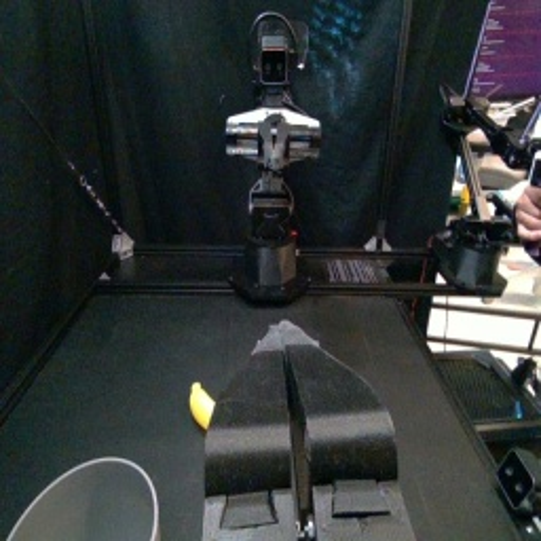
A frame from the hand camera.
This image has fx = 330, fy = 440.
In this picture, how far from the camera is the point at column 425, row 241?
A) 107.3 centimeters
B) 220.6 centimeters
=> A
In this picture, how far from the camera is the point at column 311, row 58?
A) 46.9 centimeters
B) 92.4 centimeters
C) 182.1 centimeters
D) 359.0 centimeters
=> B
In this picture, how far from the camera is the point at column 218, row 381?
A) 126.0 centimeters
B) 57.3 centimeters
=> B
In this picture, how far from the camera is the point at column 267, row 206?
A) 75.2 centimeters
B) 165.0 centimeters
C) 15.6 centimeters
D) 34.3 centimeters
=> A
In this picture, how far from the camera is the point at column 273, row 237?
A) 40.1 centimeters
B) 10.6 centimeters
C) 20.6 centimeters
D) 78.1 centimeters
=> D
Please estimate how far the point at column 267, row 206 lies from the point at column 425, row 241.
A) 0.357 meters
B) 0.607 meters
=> B
